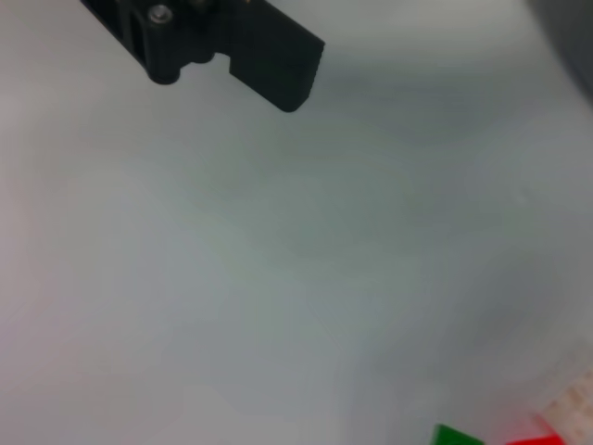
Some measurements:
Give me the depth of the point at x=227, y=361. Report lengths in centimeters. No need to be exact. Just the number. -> 22
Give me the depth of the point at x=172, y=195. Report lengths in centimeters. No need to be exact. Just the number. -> 25
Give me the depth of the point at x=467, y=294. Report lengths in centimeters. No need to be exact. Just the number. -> 22
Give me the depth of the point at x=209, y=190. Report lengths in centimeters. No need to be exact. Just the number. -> 24
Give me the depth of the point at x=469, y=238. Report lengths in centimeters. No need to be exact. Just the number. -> 22
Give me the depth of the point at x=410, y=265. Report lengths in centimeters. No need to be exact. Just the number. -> 22
